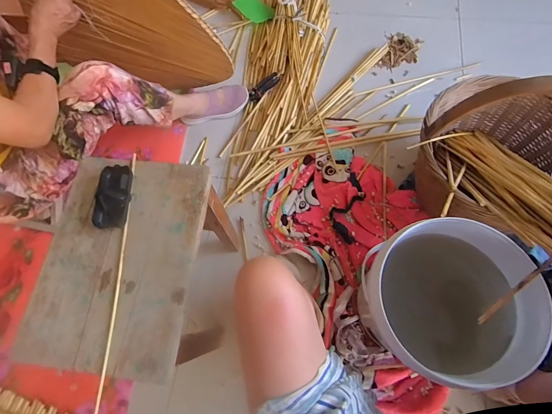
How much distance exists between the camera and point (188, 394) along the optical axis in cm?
82.6

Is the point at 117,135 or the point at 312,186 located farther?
the point at 117,135

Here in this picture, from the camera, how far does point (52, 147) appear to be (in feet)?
2.41

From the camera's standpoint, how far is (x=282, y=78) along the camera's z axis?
3.713ft

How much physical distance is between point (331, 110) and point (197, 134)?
49.1cm

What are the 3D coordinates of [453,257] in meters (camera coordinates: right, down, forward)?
(0.413, 0.118, 0.719)

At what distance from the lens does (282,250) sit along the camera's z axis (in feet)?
3.05

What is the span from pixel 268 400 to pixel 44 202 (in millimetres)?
775

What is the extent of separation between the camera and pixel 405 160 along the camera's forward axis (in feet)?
3.34

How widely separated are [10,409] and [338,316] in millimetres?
902

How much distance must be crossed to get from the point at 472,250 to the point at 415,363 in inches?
11.93

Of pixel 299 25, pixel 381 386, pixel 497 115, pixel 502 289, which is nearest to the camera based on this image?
pixel 502 289

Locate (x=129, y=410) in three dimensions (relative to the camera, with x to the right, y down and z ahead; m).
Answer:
(-0.384, 0.534, 0.811)

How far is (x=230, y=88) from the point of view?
108.7 cm

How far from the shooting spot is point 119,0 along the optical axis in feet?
2.53

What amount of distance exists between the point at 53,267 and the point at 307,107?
0.90 metres

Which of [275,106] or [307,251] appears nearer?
[307,251]

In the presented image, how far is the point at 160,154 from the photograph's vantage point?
1.26 meters

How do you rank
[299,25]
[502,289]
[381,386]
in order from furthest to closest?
1. [299,25]
2. [381,386]
3. [502,289]

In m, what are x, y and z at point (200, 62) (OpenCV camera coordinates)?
(-0.228, -0.438, 0.933)

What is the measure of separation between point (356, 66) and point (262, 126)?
0.45m

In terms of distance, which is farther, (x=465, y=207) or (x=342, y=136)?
(x=342, y=136)

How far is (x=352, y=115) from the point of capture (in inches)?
43.71
